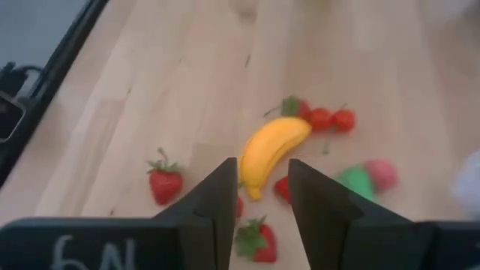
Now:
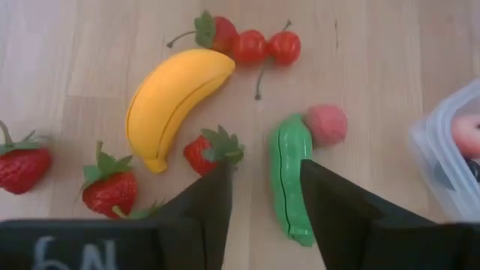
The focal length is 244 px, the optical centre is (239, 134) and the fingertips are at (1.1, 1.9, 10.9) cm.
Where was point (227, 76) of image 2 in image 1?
[306, 136]
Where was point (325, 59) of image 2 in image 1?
[374, 129]
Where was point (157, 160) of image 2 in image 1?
[258, 189]
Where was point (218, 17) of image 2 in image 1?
[299, 100]
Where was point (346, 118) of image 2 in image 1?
[396, 168]
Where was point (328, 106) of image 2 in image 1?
[380, 160]
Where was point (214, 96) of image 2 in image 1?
[294, 150]
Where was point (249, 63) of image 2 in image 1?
[320, 128]
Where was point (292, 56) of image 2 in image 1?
[350, 125]
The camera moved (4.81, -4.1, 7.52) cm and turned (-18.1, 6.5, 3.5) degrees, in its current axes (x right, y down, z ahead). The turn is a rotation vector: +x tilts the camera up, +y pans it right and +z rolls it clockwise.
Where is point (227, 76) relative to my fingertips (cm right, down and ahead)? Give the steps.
In image 1: (306, 136)
Lens distortion: small
Corrected for the turn = (306, 136) rotated by (18.1, -6.5, -3.5) degrees = (277, 54)
Shift in x = 277 − 227 = 50 px
Pixels from centre = 277 − 239 = 38 px
Depth = (focal length × move right − pixels from centre × move ahead) / shift = (244 × 4.81 − 38 × 7.52) / 50 = (1173.64 − 285.76) / 50 = 887.88 / 50 = 17.8 cm
Right of the camera = (x − centre x) × depth / focal length = (227 − 239) × 17.8 / 244 = -0.9 cm
Down from the camera = (y − centre y) × depth / focal length = (76 − 134) × 17.8 / 244 = -4.2 cm
Offset = (right, down, depth) − fingertips = (-0.9, -4.2, 17.8) − (1.1, 1.9, 10.9) = (-2.0, -6.1, 6.9) cm
Between the fingers? no
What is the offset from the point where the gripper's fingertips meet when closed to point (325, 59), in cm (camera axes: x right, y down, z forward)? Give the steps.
In image 1: (374, 129)
Lens distortion: small
Corrected for the turn = (374, 129) rotated by (18.1, -6.5, -3.5) degrees = (344, 43)
Shift in x = 344 − 325 = 19 px
Pixels from centre = 344 − 239 = 105 px
Depth = (focal length × move right − pixels from centre × move ahead) / shift = (244 × 4.81 − 105 × 7.52) / 19 = (1173.64 − 789.6) / 19 = 384.04 / 19 = 20.2 cm
Right of the camera = (x − centre x) × depth / focal length = (325 − 239) × 20.2 / 244 = 7.1 cm
Down from the camera = (y − centre y) × depth / focal length = (59 − 134) × 20.2 / 244 = -6.2 cm
Offset = (right, down, depth) − fingertips = (7.1, -6.2, 20.2) − (1.1, 1.9, 10.9) = (6.0, -8.1, 9.3) cm
Between the fingers? no
